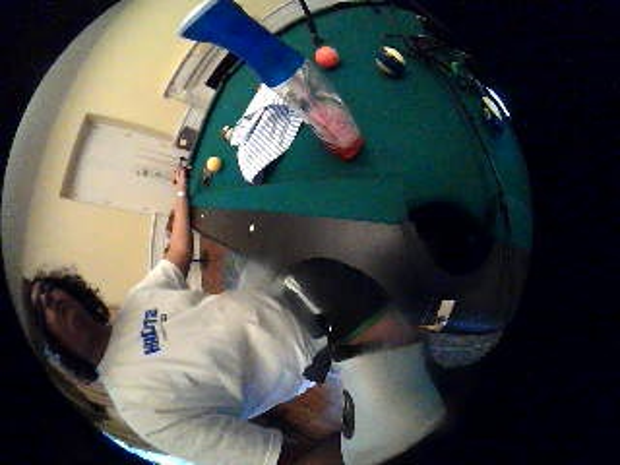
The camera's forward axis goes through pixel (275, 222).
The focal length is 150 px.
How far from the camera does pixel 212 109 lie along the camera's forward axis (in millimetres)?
910

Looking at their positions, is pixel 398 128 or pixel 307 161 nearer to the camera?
pixel 398 128

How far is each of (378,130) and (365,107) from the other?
0.060 m

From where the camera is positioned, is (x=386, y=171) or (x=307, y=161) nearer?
(x=386, y=171)

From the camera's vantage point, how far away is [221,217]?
0.370m

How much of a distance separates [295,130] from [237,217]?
0.738ft

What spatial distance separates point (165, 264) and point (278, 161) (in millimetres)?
481

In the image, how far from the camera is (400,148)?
0.495ft

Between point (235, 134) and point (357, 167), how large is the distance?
0.358 meters

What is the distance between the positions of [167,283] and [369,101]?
664 mm

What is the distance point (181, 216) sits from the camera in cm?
55.4

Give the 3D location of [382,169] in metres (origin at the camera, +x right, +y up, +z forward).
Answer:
(0.145, 0.072, 0.169)

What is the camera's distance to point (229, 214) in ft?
1.128

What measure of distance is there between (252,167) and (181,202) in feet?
1.431

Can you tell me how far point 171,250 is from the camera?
48.5cm

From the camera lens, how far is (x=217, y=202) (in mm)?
400

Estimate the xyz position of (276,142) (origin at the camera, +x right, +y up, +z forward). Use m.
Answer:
(0.002, 0.174, 0.302)

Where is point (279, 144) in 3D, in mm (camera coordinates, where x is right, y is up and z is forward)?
(10, 169, 302)

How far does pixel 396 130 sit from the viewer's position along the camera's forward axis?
15.4 centimetres

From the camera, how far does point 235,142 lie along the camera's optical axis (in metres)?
0.396

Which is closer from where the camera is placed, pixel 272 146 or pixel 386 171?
pixel 386 171
